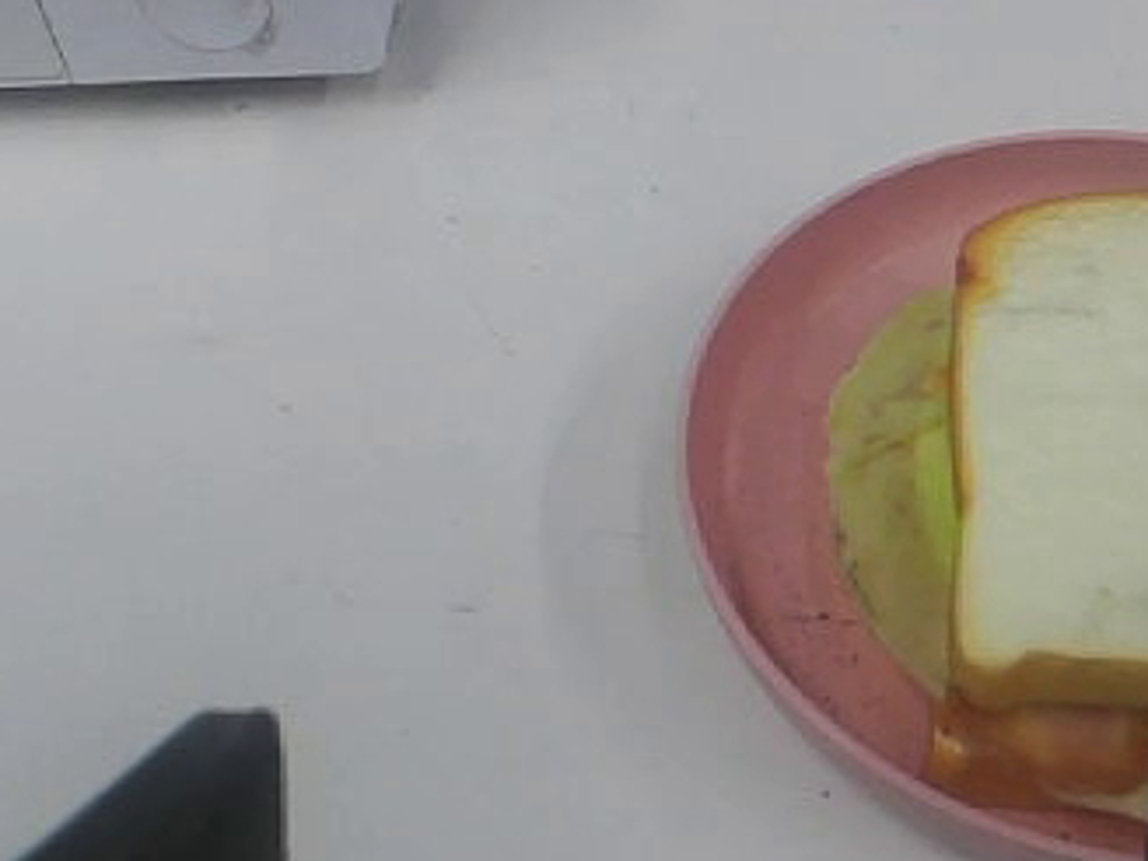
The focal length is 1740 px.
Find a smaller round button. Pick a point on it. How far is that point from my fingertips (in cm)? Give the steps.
Where the fingertips would meet: at (719, 830), depth ~ 12.0 cm
Smaller round button: at (208, 5), depth ~ 49.7 cm
Ahead = object depth - fingertip depth = 49.7 - 12.0 = 37.7 cm
Right of the fingertips ~ -14.4 cm
Down from the fingertips ~ -13.6 cm
Distance = sqrt(ahead**2 + right**2 + down**2) = sqrt(37.7**2 + (-14.4)**2 + (-13.6)**2) = 42.6 cm
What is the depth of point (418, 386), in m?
0.46
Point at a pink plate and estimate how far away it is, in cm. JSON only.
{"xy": [799, 320], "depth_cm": 45.4}
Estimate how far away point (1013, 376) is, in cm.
38.9
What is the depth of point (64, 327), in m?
0.48
